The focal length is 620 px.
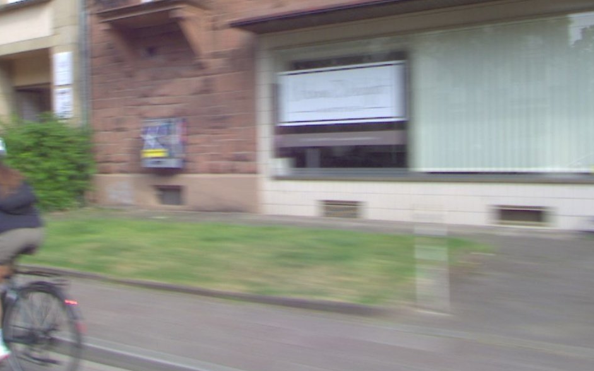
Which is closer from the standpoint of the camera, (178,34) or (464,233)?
(464,233)

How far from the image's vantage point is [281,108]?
1197 centimetres

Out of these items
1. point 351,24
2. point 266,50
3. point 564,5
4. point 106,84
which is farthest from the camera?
point 106,84

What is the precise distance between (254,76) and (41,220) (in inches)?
342

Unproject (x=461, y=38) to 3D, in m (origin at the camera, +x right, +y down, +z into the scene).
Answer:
(2.63, -2.31, 10.48)

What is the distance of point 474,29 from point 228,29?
4772 millimetres

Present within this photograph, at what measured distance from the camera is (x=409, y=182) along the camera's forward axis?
10.9m

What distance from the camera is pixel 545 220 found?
397 inches

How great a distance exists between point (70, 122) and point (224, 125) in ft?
13.1

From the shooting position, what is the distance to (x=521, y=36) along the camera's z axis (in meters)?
10.1

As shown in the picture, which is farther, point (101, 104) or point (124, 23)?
point (101, 104)

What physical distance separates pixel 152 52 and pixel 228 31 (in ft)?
6.79

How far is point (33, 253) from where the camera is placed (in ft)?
12.6

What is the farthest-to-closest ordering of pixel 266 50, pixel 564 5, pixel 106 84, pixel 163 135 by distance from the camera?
pixel 106 84 > pixel 163 135 > pixel 266 50 > pixel 564 5

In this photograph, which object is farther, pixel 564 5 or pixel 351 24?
pixel 351 24

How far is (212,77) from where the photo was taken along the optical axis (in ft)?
41.8

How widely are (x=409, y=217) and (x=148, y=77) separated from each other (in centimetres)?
649

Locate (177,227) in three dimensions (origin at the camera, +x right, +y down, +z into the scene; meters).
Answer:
(-1.95, 0.66, 9.93)

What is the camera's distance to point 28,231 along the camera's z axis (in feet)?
12.6

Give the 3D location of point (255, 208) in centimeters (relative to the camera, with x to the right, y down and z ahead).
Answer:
(-85, 44, 1234)

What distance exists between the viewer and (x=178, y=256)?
24.1 feet

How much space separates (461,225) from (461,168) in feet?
2.98

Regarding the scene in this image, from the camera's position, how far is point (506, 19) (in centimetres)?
1007
